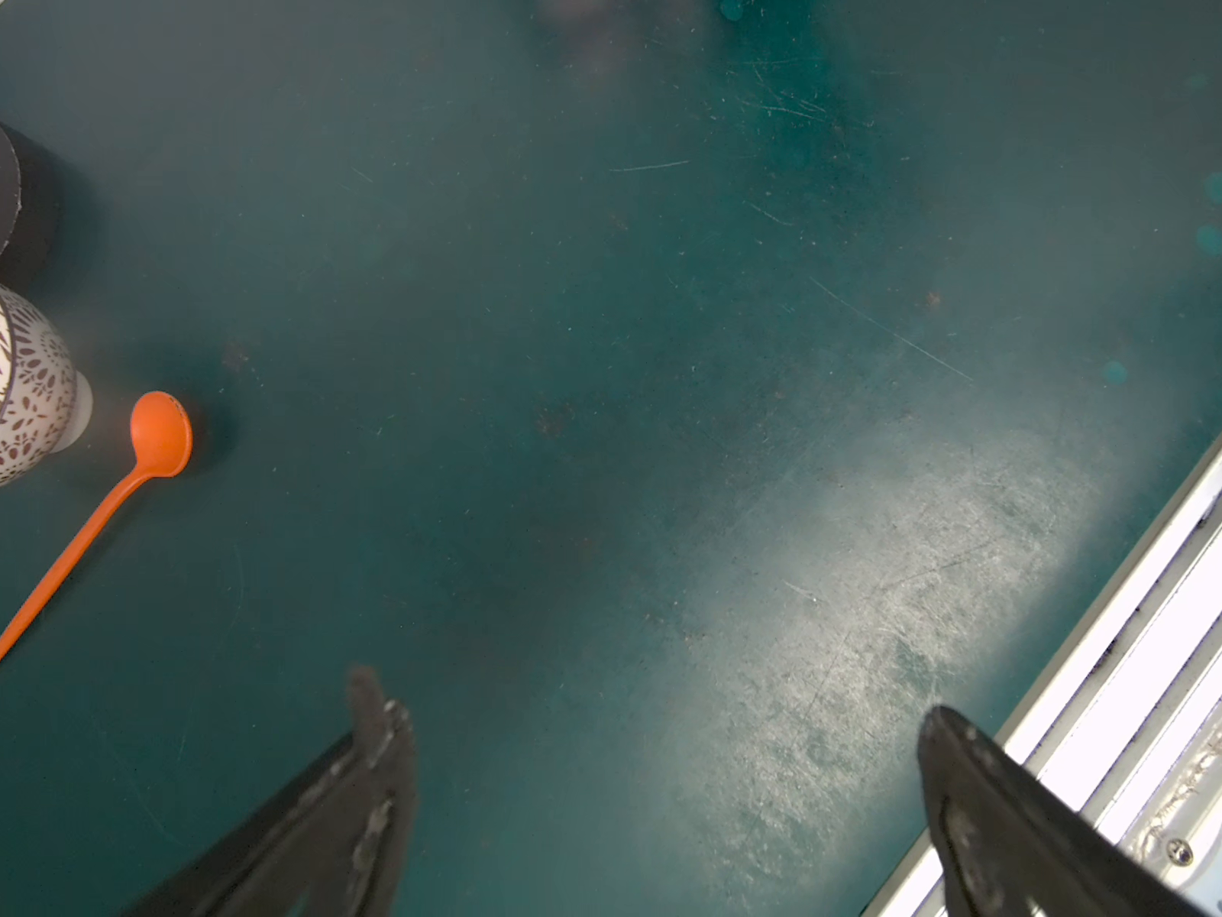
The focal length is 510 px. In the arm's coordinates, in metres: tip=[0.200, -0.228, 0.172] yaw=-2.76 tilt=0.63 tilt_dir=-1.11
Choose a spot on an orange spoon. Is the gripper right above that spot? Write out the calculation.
Orange spoon: at (159, 418)
Where the gripper would land: (688, 608)
Offset right in the picture ≈ -0.276 m
Offset up in the picture ≈ 0.090 m
Picture right, in the arm's axes = (cos(yaw), sin(yaw)) = (cos(-2.76), sin(-2.76)) = (-0.928, -0.372)
Picture up, in the arm's axes = (-sin(yaw), cos(yaw)) = (0.372, -0.928)
Move = offset right · picture right + offset up · picture up = -0.276 · (-0.928, -0.372) + 0.090 · (0.372, -0.928) = (0.290, 0.019) m
Target = tip + move = (0.200, -0.228) + (0.290, 0.019) = (0.490, -0.209) m
Distance to move = √(0.290² + 0.019²) = 0.291 m
Lined up (within 0.02 m)? 0.291 ≥ 0.02, so no
